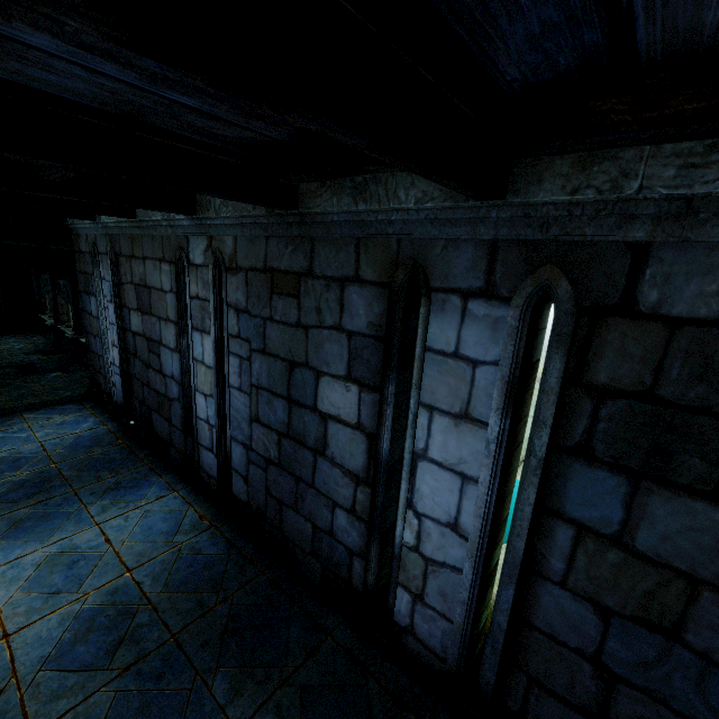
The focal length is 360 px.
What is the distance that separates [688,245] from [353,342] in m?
2.30

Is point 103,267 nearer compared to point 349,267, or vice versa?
point 349,267

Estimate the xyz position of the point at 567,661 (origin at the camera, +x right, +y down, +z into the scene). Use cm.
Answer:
(145, 209, 250)

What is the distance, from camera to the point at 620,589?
7.27 ft

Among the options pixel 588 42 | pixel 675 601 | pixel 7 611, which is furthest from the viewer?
pixel 7 611

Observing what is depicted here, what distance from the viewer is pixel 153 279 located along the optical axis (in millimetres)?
5793

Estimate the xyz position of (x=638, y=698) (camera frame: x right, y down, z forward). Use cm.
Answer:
(174, 212, 225)

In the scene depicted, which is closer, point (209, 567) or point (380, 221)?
point (380, 221)

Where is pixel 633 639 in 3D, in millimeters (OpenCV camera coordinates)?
(1690, 1731, 2221)

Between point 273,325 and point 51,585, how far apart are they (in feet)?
12.5

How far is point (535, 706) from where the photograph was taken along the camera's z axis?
2.70 meters

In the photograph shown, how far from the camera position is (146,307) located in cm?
613

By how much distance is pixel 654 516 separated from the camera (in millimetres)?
2047

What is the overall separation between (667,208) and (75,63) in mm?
2723

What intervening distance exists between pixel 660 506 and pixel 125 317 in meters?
7.99

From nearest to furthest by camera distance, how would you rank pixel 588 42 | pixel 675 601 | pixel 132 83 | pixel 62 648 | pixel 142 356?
pixel 588 42 < pixel 132 83 < pixel 675 601 < pixel 62 648 < pixel 142 356

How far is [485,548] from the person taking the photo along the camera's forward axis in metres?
2.80

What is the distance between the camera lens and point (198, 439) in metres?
5.66

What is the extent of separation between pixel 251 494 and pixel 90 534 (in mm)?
2132

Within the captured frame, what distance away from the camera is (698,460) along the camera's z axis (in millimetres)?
1889

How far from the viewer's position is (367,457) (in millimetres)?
3404

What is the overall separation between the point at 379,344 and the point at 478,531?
65.7 inches

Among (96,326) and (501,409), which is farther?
(96,326)
